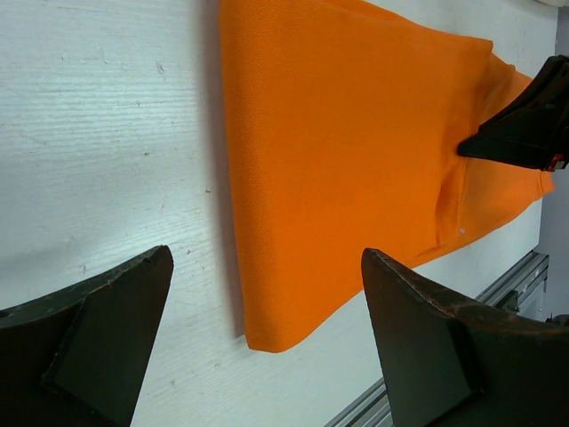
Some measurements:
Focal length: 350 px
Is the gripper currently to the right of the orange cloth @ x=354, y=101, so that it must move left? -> no
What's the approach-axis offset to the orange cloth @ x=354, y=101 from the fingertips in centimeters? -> 17.2
